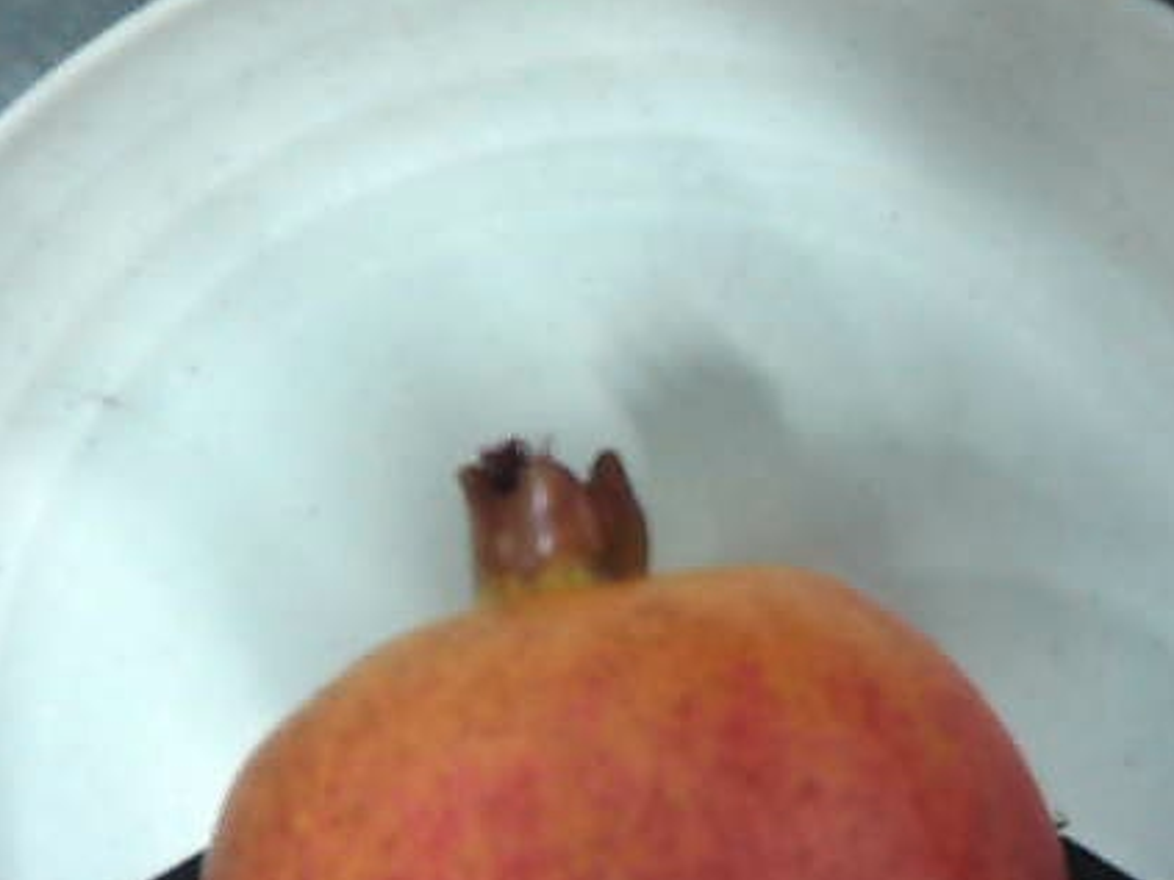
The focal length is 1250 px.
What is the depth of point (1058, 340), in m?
0.137
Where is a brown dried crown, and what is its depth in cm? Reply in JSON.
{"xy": [550, 514], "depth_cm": 10.4}
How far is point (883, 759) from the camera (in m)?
0.091
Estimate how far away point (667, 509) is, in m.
0.145
